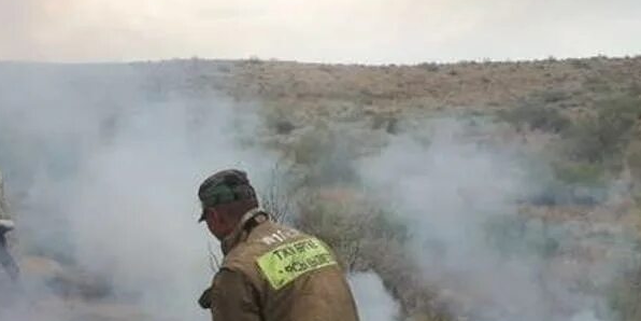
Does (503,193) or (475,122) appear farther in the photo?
(475,122)

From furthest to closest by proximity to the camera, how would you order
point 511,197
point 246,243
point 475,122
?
1. point 475,122
2. point 511,197
3. point 246,243

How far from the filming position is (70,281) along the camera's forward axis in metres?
8.84

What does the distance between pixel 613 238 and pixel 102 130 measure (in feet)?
21.9

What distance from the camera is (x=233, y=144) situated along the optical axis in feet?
41.3

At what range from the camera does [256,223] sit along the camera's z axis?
2997 mm

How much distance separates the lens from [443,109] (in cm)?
2687

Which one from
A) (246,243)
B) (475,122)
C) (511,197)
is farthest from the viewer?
(475,122)

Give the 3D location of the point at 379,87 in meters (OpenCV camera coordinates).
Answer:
(1.98, -2.50, 32.91)

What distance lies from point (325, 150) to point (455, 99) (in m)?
13.8

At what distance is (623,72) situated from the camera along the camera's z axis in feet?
105

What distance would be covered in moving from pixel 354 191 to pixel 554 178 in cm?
369

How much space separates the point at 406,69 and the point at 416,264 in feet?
95.0

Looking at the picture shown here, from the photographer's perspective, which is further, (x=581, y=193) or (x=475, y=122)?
(x=475, y=122)

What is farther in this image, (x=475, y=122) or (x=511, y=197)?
(x=475, y=122)

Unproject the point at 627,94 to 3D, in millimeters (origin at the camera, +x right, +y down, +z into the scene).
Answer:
(8267, -1752, 26757)

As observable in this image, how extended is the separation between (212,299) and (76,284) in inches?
247

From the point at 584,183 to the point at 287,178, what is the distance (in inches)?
196

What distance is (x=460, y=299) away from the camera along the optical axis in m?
8.96

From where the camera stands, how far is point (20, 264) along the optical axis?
9268 mm

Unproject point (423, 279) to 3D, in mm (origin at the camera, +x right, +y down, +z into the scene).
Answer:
(1021, 1202, 9455)

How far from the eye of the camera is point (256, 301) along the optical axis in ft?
9.24

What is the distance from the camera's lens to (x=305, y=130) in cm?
2054
